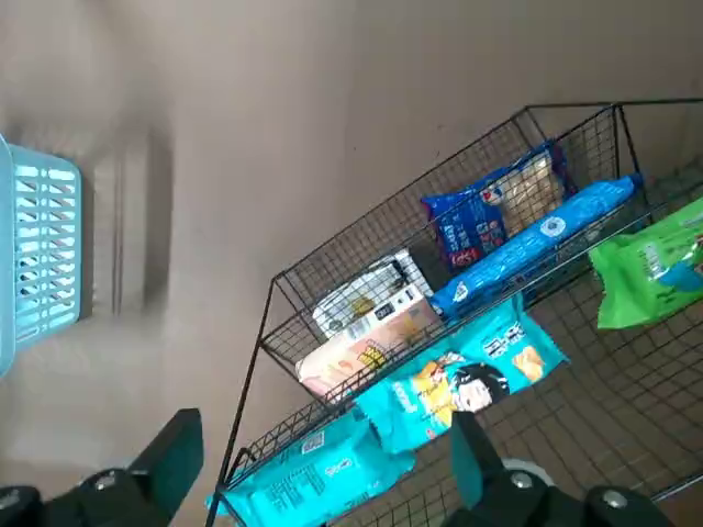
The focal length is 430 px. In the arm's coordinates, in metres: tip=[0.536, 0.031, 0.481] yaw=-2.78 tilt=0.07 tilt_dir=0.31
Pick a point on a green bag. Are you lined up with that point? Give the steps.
Green bag: at (649, 269)
Where the gripper would land: (369, 269)
Offset right in the image ≈ 0.162 m
Offset up in the image ≈ 0.044 m
Image right, in the arm's axes = (cos(yaw), sin(yaw)) = (cos(-2.78), sin(-2.78)) = (-0.935, -0.354)
Image up, in the arm's axes = (-sin(yaw), cos(yaw)) = (0.354, -0.935)
Move = offset right · image right + offset up · image up = 0.162 · (-0.935, -0.354) + 0.044 · (0.354, -0.935) = (-0.136, -0.098) m
Goal = tip + move = (0.536, 0.031) + (-0.136, -0.098) = (0.400, -0.067) m
Length of the move = √((-0.136)² + (-0.098)²) = 0.168 m
Lined up (within 0.02 m)? 0.168 ≥ 0.02, so no
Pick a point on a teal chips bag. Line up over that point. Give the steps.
Teal chips bag: at (461, 379)
Where the gripper would land: (369, 269)
Offset right in the image ≈ 0.064 m
Offset up in the image ≈ -0.021 m
Image right, in the arm's axes = (cos(yaw), sin(yaw)) = (cos(-2.78), sin(-2.78)) = (-0.935, -0.354)
Image up, in the arm's axes = (-sin(yaw), cos(yaw)) = (0.354, -0.935)
Move = offset right · image right + offset up · image up = 0.064 · (-0.935, -0.354) + (-0.021) · (0.354, -0.935) = (-0.067, -0.003) m
Goal = tip + move = (0.536, 0.031) + (-0.067, -0.003) = (0.469, 0.028) m
Length of the move = √((-0.067)² + (-0.003)²) = 0.067 m
Lined up before the move (within 0.02 m)? 0.067 ≥ 0.02, so no
